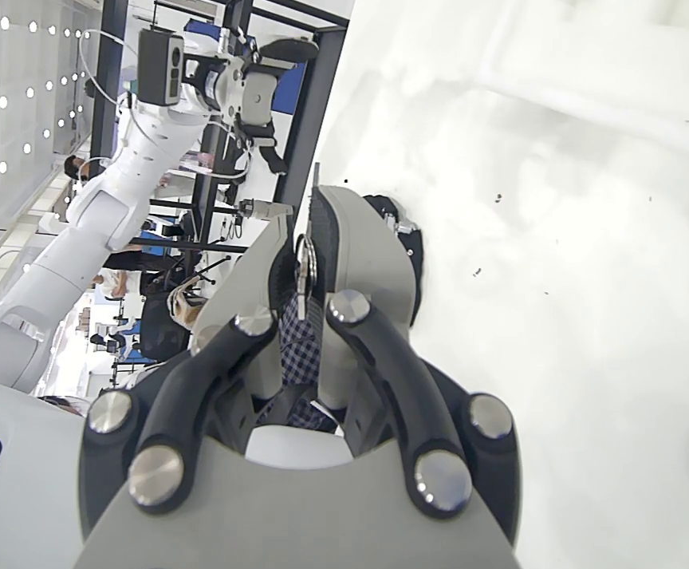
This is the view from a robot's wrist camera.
| depth of the point at column 545, row 262 | 363 millimeters |
| shallower of the point at column 661, row 99 and the point at column 39, row 104 | The point at column 661, row 99 |
| direct distance the point at column 545, row 262–the point at column 39, row 104 | 7158 millimeters |
| the point at column 661, row 265 vs the point at column 192, row 454 nearer | The point at column 192, row 454 |
| range to the point at column 403, row 148 | 532 millimeters |
